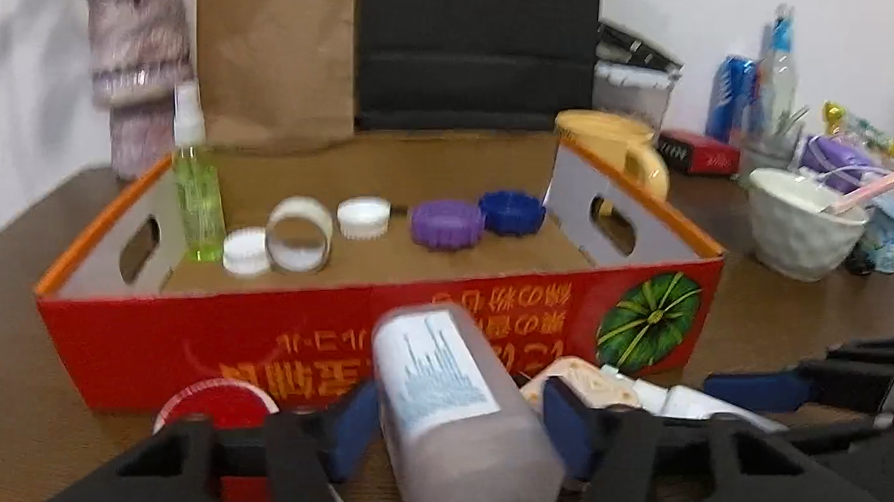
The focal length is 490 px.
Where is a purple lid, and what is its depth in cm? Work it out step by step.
Pixel: (447, 226)
Edges: (410, 225), (483, 225)
Size in pixels = 483 - 410 = 73 px
Real size: about 5.3 cm
Depth = focal length * real size / size in pixels = 490 * 5.3 / 73 = 35.6 cm
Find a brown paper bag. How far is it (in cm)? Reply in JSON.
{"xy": [277, 8], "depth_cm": 46.6}
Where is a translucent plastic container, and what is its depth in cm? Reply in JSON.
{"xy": [465, 396], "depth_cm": 13.1}
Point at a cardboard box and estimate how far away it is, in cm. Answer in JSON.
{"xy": [139, 323], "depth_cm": 16.7}
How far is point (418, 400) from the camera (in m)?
0.13
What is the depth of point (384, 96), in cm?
48.8
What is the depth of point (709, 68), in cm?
61.2
